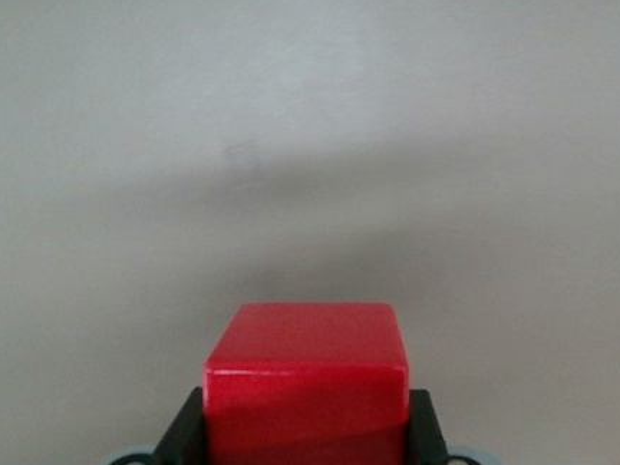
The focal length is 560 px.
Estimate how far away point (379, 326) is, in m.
0.16
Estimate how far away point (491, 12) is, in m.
0.37
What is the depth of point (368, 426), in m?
0.14
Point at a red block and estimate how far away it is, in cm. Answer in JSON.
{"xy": [306, 386], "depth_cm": 13.7}
